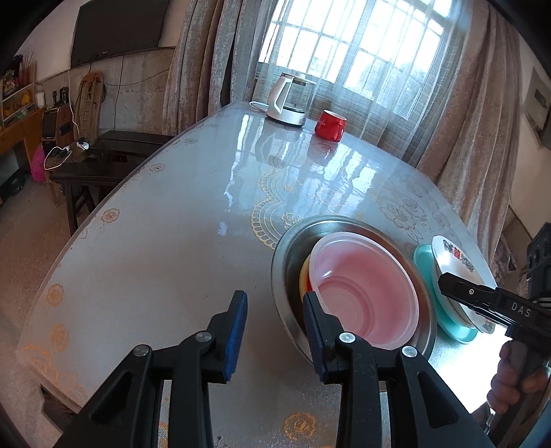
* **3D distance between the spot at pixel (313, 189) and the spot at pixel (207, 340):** 327 mm.
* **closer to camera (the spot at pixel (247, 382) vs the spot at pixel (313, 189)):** The spot at pixel (247, 382).
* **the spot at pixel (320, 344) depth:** 77 mm.
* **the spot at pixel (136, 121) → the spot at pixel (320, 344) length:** 1647 mm.
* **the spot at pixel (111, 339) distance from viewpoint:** 123 mm.
